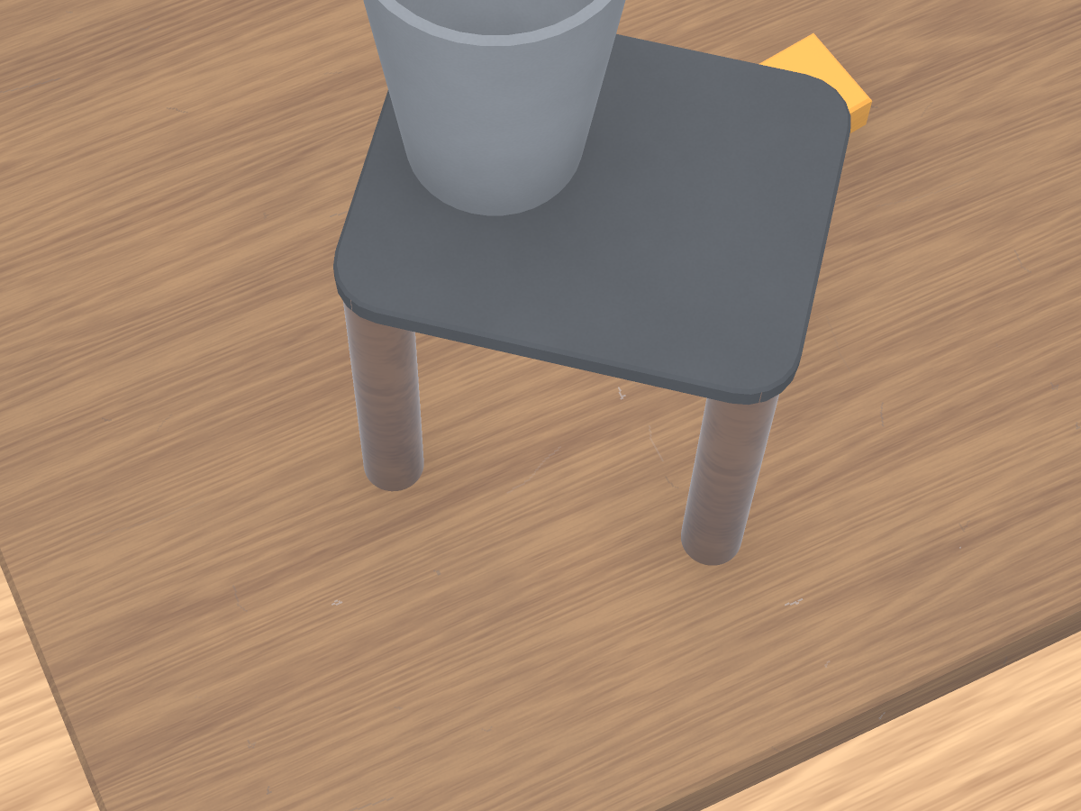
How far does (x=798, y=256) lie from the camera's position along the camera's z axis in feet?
1.97

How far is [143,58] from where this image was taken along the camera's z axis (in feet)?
2.51

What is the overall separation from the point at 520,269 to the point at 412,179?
0.131 feet

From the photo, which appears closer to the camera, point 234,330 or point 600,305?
point 600,305

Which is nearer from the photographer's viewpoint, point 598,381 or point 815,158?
point 815,158

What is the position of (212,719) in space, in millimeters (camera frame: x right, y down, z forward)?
(-96, 92, 664)

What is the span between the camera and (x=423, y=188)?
60.6 centimetres

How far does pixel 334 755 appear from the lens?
66.0cm

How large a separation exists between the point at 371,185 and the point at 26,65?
0.687ft

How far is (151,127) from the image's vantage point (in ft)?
2.47

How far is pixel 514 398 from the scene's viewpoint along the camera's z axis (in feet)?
2.33

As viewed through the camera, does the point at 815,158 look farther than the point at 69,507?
No

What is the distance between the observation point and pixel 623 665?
674 mm

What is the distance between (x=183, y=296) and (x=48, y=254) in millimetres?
47

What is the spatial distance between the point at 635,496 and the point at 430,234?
135 millimetres

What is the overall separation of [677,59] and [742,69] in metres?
0.02

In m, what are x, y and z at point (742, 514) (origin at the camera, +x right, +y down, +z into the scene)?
(0.059, 0.032, 0.659)

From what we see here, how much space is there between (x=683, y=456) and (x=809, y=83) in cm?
13.5

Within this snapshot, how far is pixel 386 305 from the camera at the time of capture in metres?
0.59

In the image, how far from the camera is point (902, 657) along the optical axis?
0.68m

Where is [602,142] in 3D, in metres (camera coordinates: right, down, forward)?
(0.017, -0.071, 0.613)
